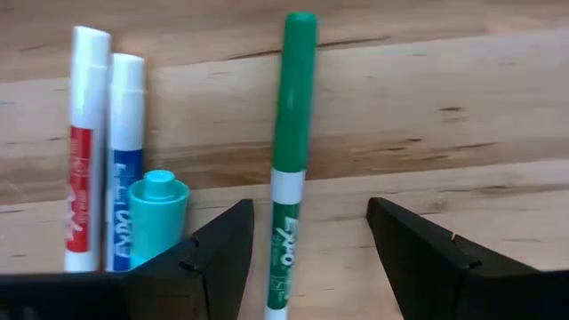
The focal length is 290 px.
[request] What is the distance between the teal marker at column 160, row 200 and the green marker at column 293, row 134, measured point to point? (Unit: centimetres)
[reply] 4.4
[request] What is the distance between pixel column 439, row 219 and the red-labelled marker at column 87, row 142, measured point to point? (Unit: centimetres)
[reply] 11.8
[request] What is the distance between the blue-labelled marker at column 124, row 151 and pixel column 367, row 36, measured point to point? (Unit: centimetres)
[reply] 7.8
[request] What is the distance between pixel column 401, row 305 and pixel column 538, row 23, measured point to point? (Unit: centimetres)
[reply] 9.1
